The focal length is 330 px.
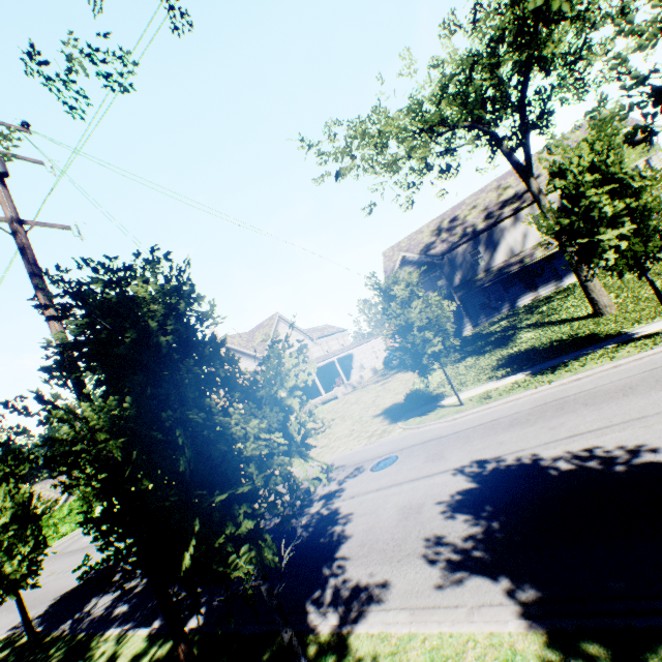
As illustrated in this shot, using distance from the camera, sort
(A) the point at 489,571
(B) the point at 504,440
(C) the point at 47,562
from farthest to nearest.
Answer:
(C) the point at 47,562 → (B) the point at 504,440 → (A) the point at 489,571

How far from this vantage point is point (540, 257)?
24.8 metres

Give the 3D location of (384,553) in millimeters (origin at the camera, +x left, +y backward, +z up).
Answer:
(-1071, -6656, -4483)

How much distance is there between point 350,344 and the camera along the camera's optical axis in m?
50.6

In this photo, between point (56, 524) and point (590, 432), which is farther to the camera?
point (56, 524)

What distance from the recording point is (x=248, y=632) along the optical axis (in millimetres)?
6121

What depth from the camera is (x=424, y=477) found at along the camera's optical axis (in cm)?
907

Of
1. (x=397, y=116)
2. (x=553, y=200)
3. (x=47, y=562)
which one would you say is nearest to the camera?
(x=397, y=116)

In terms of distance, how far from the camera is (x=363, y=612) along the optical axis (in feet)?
17.8

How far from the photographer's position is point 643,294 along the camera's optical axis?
1541 centimetres

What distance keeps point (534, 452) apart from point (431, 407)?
8.01 meters

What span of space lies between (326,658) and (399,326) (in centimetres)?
1013

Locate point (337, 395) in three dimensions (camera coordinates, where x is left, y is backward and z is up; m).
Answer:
(-0.64, -31.58, -6.17)

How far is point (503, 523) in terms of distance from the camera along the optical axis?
585 centimetres

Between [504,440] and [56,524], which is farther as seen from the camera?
[56,524]

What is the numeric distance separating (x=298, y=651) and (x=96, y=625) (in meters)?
10.1

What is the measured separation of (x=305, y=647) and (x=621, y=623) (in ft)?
13.9

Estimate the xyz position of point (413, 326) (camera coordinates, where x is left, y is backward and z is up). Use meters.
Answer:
(-3.27, -13.16, 0.19)

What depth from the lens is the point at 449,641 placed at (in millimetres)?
4113

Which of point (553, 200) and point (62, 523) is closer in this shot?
point (553, 200)

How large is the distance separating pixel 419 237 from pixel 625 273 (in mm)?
24549

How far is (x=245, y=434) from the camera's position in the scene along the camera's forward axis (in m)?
4.29

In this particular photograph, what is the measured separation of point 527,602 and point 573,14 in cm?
1694
